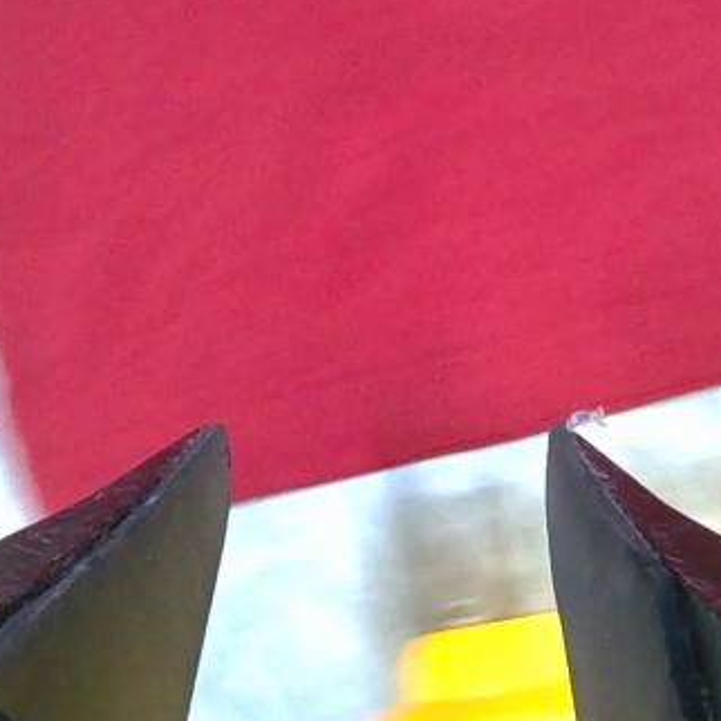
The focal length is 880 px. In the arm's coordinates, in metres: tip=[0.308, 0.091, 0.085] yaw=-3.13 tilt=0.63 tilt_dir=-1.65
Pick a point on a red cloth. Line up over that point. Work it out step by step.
Red cloth: pixel (404, 133)
Going straight down, the gripper lands at: (375, 336)
Gap right in the image ≈ 0.008 m
Gap up in the image ≈ 0.051 m
Image right, in the arm's axes = (cos(yaw), sin(yaw)) = (cos(-3.13), sin(-3.13)) = (-1.000, -0.012)
Image up, in the arm's axes = (-sin(yaw), cos(yaw)) = (0.012, -1.000)
Move = gap right × image right + gap up × image up = 0.008 × (-1.000, -0.012) + 0.051 × (0.012, -1.000) = (-0.007, -0.051) m
Target = tip + move = (0.308, 0.091) + (-0.007, -0.051) = (0.301, 0.040) m
Distance to move = √((-0.007)² + (-0.051)²) = 0.051 m
Lined up already (within 0.02 m)? 0.051 ≥ 0.02, so no
